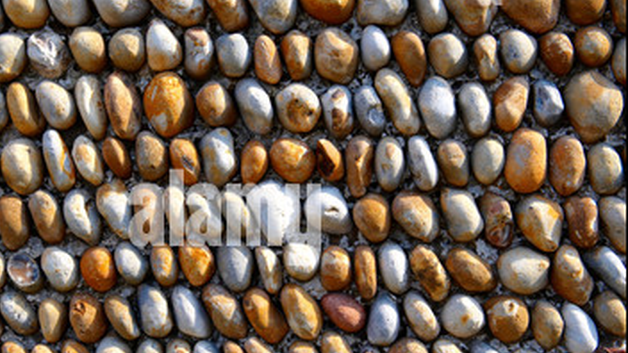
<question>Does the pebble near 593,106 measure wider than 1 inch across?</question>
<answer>yes</answer>
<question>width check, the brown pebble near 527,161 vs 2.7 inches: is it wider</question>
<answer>no</answer>
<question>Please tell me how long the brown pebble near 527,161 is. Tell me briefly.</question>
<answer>The maximum extent of the brown pebble near 527,161 is roughly 2.3 inches.</answer>
